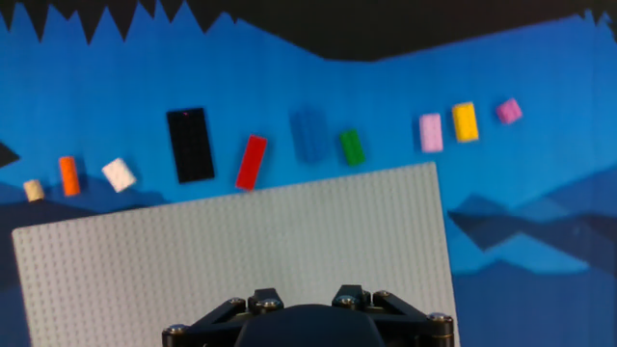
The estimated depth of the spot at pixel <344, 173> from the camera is 16 in.
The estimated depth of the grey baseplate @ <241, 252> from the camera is 16 in.
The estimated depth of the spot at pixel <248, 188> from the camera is 15 in.
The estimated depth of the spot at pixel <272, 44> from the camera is 16 in.
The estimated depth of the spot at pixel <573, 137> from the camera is 17 in.
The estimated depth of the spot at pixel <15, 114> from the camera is 15 in.
